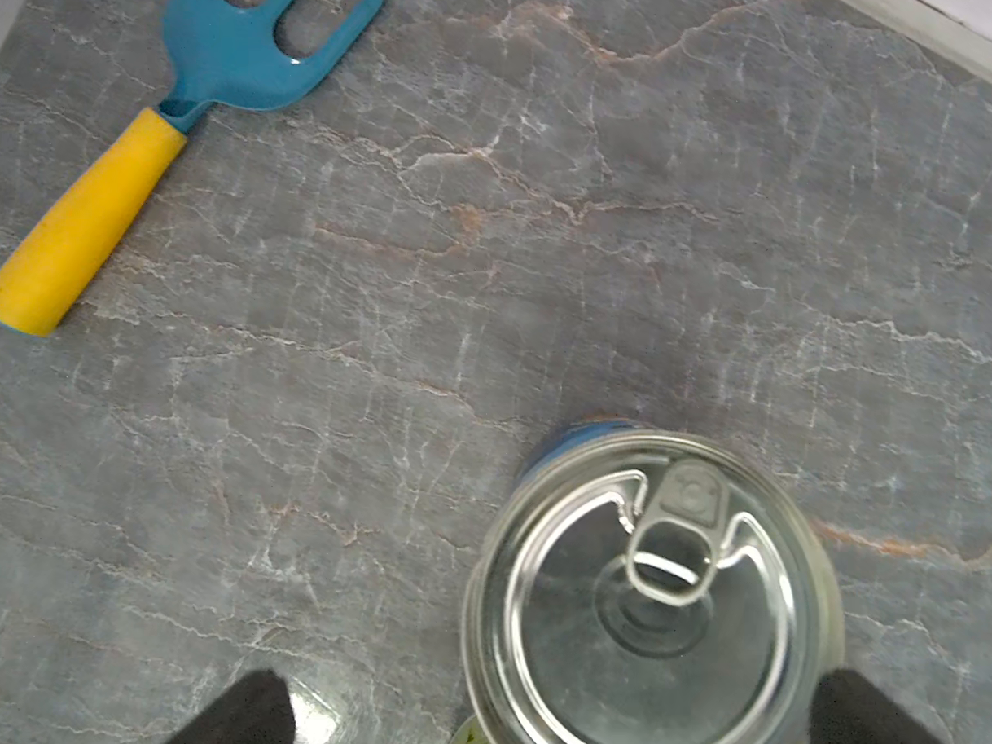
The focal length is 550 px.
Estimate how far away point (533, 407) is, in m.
0.237
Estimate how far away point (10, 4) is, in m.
0.251
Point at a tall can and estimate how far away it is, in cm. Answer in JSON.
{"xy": [651, 634], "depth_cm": 12.7}
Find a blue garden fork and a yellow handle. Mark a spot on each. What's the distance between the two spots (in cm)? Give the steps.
Blue garden fork: at (234, 67), depth: about 23.3 cm
Yellow handle: at (32, 291), depth: about 22.1 cm
Difference in the image plane: about 11.8 cm
Depth difference = 23.3 - 22.1 = 1.2 cm
Distance = sqrt(difference in the image plane^2 + depth difference^2) = sqrt(11.8^2 + 1.2^2) = 11.9 cm
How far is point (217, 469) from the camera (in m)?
0.239
